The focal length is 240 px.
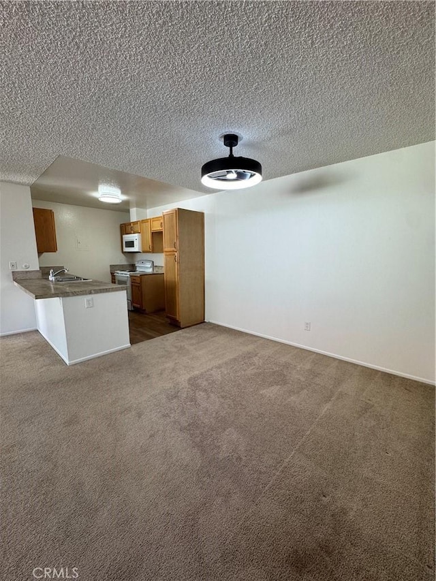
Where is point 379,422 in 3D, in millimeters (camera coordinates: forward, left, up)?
(1886, -1285, -1054)

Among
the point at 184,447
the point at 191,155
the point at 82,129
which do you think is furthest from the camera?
the point at 191,155

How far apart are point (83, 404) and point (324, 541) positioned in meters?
1.97

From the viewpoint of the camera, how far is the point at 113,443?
1683mm

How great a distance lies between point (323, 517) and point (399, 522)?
0.37 m

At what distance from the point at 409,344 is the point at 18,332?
5488mm

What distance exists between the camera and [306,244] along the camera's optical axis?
3.11m

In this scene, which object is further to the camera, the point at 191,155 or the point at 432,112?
the point at 191,155

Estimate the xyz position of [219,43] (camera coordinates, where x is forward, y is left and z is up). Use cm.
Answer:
(117, -1, 123)

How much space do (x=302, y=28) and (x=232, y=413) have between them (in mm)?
2448

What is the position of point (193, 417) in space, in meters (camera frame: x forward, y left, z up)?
(1.95, 0.20, -1.05)

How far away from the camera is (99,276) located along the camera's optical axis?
592cm

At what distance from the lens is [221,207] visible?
4.06m

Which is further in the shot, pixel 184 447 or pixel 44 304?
pixel 44 304

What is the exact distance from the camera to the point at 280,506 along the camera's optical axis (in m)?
1.27

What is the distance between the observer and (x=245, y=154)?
2.49m

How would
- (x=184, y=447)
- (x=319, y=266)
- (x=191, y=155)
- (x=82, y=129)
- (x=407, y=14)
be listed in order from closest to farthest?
(x=407, y=14)
(x=184, y=447)
(x=82, y=129)
(x=191, y=155)
(x=319, y=266)

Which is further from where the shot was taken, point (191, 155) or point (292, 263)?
point (292, 263)

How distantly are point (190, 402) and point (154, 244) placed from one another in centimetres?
400

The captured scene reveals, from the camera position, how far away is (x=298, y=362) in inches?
114

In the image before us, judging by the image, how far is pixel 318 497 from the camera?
132cm

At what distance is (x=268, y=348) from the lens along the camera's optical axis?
3.32 meters

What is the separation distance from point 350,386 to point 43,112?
139 inches
